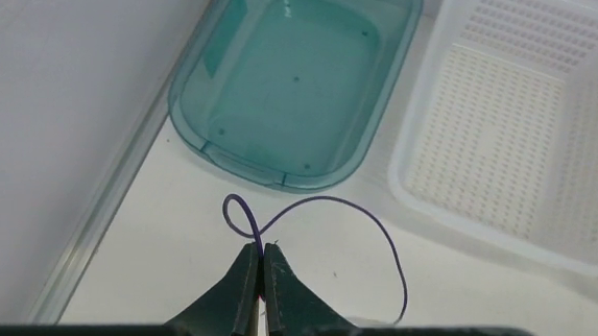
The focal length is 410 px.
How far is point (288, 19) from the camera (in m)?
0.635
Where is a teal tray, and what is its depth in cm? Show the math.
Position in the image: (288, 72)
Opposite edges: (202, 21), (388, 95)
Apparent span = √((388 - 202)² + (95 - 21)²) = 200 px
Actual span ≈ 27.0 cm
Distance from the camera = focal length × actual span / apparent span = 410 × 27.0 / 200 = 55.4 cm
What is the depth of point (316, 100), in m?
0.591
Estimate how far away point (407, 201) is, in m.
0.443
